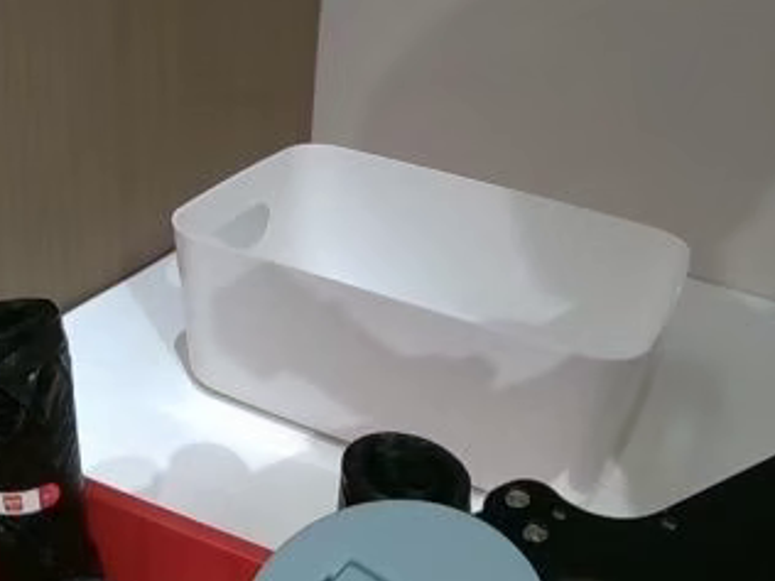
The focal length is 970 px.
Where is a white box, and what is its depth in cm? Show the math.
Pixel: (415, 327)
Endpoints: (180, 253), (644, 377)
Apparent span = √((644 − 180)² + (377 − 253)²) = 480 px
Real span ≈ 27.5 cm
Depth = focal length × real span ÷ apparent span = 970 × 27.5 ÷ 480 = 55.6 cm
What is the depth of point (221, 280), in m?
0.574
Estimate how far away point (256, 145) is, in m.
0.881
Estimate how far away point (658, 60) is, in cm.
79.4
